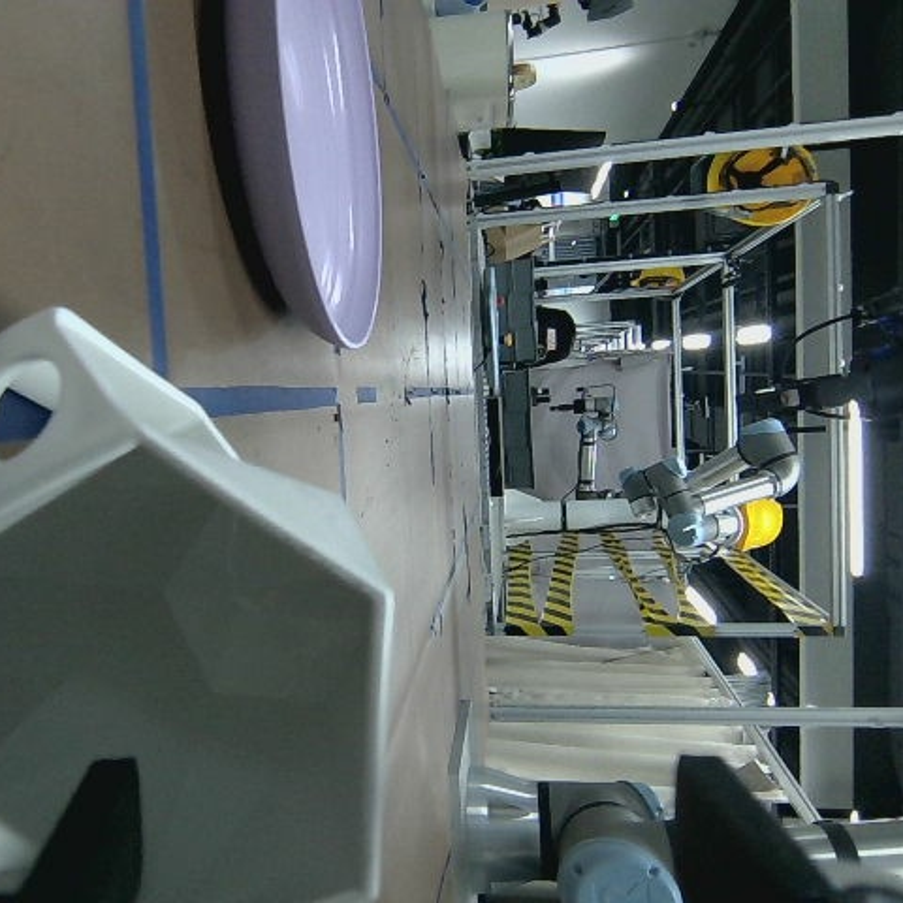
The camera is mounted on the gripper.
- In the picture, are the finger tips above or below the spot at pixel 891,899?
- above
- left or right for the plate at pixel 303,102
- left
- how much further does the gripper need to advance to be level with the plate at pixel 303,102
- 26.4 cm
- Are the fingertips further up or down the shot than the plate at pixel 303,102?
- down
